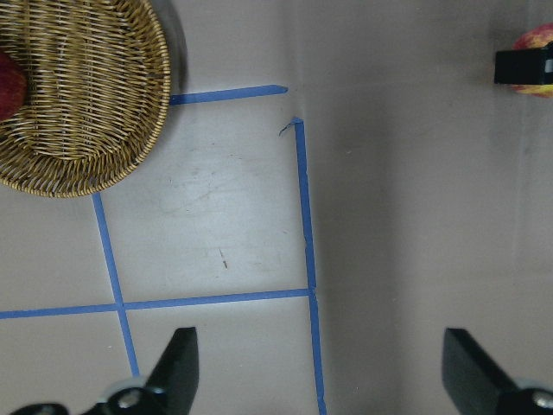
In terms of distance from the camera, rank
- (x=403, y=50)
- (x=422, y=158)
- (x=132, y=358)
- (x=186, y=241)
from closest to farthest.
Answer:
(x=403, y=50) < (x=422, y=158) < (x=186, y=241) < (x=132, y=358)

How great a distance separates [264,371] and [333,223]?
0.221 meters

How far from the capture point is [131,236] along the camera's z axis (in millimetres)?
477

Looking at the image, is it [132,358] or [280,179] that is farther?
[132,358]

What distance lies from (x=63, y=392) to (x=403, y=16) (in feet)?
2.052

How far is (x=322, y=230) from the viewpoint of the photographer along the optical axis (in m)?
0.470

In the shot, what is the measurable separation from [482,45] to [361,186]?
0.615ft

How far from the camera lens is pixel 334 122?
1.425 feet

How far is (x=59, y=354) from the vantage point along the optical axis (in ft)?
1.729

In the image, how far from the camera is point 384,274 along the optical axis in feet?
1.591

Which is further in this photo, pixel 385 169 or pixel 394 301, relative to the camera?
pixel 394 301

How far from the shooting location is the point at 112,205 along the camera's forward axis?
0.466m

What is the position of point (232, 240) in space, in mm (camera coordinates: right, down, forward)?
(-60, 40, 476)

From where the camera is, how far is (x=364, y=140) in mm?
439

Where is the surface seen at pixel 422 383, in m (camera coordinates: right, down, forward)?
(0.183, 0.233, 0.530)

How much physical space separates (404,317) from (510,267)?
138mm

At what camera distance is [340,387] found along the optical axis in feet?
1.752

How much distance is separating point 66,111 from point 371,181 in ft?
1.117

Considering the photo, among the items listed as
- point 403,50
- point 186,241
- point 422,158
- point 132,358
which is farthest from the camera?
point 132,358

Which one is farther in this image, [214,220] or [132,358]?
[132,358]

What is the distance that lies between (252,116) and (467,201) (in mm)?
258

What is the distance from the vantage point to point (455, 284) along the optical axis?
1.599ft

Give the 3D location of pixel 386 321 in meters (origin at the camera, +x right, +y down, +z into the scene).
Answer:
(0.128, 0.143, 0.503)
